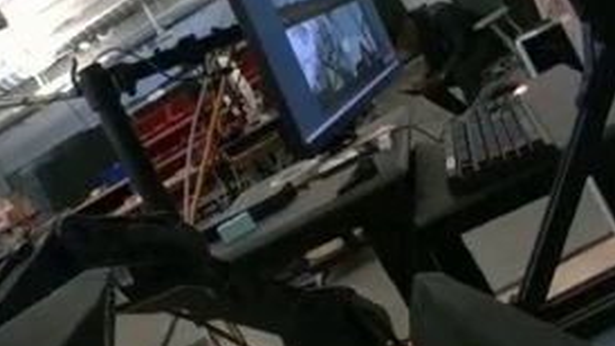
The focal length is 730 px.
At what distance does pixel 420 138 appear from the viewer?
1502 millimetres

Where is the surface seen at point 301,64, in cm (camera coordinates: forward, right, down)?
(113.2, -1.3, -16.7)

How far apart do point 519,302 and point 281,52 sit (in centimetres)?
51.3

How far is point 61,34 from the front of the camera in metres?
4.915

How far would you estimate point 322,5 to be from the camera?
1.303 m

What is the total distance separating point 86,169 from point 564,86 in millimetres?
4103

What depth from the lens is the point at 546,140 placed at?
1082 mm

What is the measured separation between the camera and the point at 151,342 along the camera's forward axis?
411.7 centimetres

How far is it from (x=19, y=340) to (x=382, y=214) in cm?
111.7

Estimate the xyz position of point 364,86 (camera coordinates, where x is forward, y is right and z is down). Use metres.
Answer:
(1.360, 0.098, -0.158)

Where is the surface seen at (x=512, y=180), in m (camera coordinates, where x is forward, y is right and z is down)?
(1.100, 0.289, 0.012)

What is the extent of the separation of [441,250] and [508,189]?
144mm

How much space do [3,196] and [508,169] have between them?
4.505 meters

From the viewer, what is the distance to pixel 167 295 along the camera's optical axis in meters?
0.493

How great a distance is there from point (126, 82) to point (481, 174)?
23.82 inches

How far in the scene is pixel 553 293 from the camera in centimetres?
79.9

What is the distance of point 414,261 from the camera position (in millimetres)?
1203

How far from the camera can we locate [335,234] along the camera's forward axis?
1186 mm
